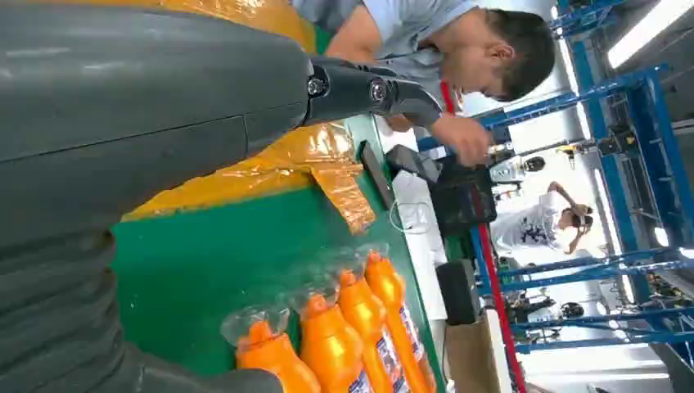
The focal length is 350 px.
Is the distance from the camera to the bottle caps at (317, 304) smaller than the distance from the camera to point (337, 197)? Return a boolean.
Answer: true
